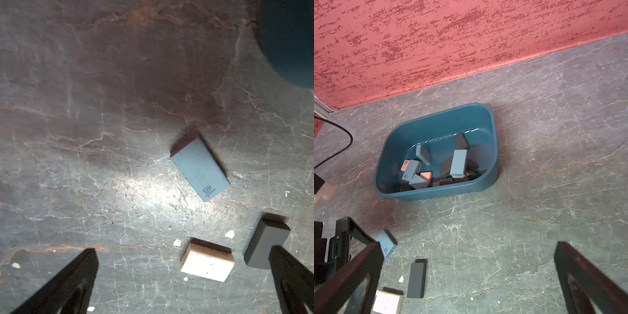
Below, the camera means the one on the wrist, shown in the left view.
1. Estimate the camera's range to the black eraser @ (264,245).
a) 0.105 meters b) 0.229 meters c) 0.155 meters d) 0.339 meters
c)
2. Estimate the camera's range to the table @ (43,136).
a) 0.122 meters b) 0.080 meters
a)
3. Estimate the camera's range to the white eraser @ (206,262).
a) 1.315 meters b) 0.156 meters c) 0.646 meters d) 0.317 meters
b)
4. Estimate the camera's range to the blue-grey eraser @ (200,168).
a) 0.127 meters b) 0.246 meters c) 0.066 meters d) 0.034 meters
a)
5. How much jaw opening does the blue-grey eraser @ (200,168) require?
0.024 meters
